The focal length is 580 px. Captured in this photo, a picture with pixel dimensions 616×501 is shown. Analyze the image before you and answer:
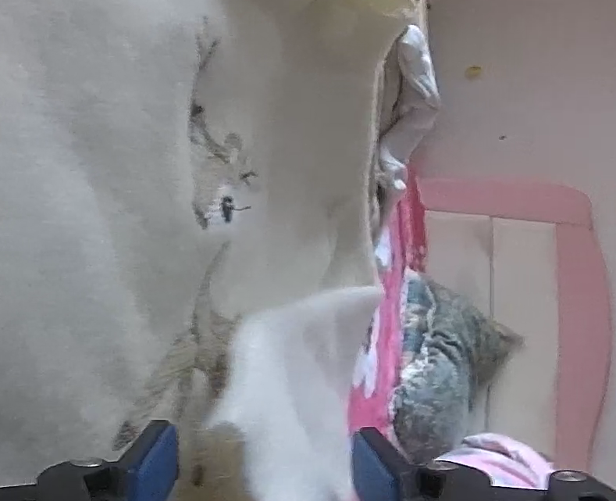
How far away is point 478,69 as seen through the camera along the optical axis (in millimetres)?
1699

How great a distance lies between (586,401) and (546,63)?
3.336 feet

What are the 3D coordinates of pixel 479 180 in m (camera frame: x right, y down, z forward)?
(0.469, -0.196, 1.549)

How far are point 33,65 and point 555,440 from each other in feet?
4.758

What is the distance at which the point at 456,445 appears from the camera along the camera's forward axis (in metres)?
1.134

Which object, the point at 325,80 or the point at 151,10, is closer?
the point at 151,10

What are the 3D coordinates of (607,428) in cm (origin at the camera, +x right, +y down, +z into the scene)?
(78.1, 44.0, 132.3)

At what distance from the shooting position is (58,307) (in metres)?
0.137

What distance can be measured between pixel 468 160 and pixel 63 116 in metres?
1.579

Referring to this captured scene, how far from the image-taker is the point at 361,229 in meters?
0.451

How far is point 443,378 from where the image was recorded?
1.138 meters

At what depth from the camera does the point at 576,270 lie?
144.5 cm

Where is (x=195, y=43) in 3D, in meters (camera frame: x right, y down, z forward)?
(-0.041, -0.078, 0.206)

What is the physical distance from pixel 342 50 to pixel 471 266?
47.28 inches

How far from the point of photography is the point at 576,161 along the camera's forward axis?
1558 millimetres

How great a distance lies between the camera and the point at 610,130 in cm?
156.8

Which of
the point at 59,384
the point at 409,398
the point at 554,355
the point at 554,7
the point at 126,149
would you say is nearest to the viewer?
the point at 59,384

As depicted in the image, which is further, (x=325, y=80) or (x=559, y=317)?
(x=559, y=317)

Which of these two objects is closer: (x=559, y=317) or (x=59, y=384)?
(x=59, y=384)

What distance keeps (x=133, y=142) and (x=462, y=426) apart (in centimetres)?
112.2

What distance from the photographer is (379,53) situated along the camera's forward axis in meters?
0.342

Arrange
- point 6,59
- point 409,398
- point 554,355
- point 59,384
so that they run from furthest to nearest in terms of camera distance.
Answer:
point 554,355 > point 409,398 > point 59,384 > point 6,59

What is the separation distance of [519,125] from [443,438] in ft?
3.185
